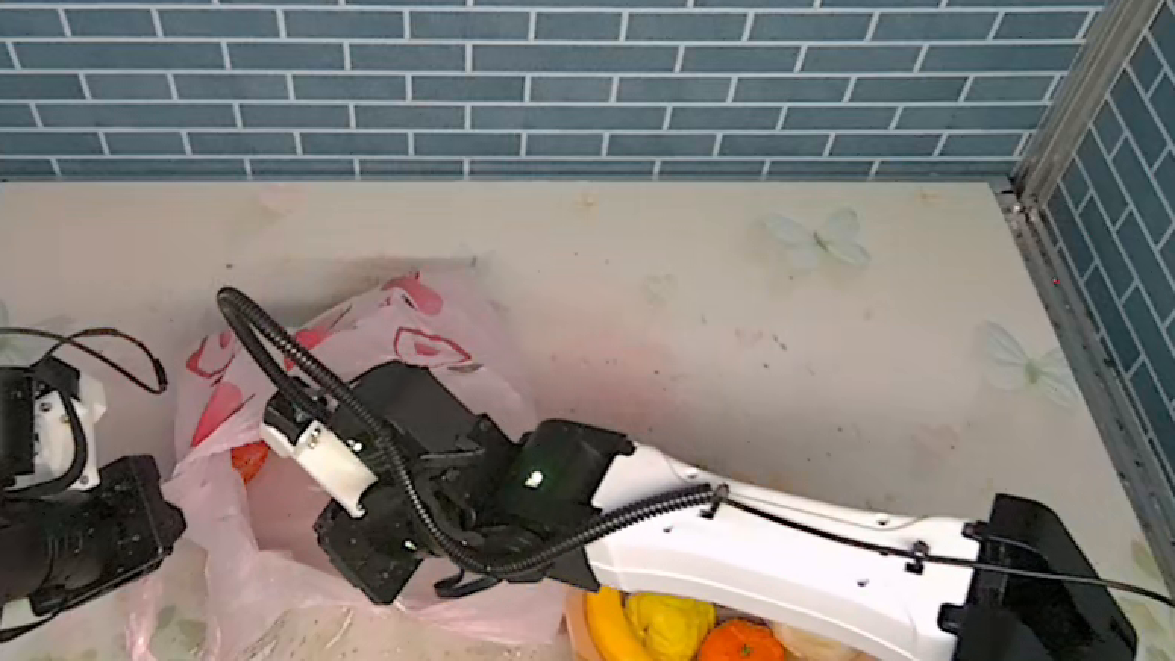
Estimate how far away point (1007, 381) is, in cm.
108.1
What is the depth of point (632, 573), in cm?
55.6
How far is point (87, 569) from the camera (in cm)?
64.0
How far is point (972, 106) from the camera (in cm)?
120.1
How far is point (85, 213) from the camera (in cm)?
122.9
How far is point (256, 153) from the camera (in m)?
1.254
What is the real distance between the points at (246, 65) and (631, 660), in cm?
69.0
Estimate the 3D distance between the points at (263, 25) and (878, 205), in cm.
69.3
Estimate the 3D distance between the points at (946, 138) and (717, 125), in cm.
25.8
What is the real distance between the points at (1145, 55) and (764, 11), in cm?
37.4
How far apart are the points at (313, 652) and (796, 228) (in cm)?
67.2
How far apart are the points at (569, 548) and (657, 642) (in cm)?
33.4
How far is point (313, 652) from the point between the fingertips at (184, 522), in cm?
20.5
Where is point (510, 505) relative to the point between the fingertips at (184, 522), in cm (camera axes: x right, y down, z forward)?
21.5, -4.6, -17.7
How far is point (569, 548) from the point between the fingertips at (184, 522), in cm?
31.8
